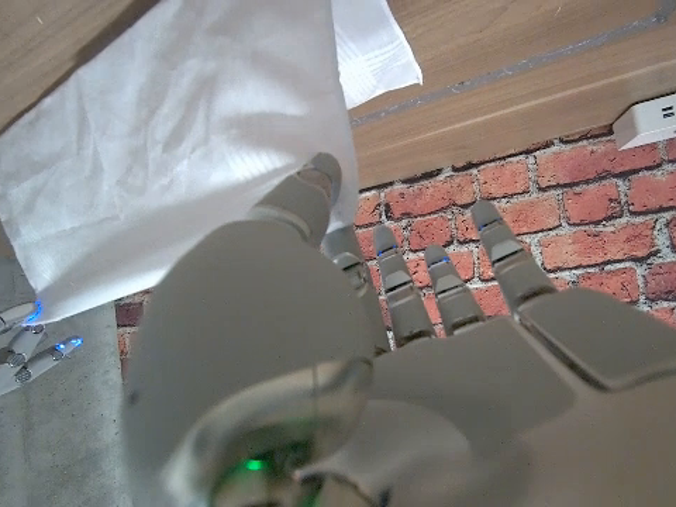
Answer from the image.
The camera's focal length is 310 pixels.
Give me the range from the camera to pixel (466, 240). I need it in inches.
The camera is 23.3 inches from pixel (466, 240).
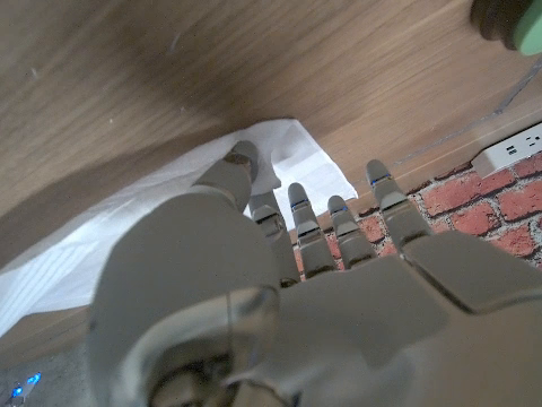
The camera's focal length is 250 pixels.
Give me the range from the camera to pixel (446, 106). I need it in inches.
The camera is 9.8 inches from pixel (446, 106).
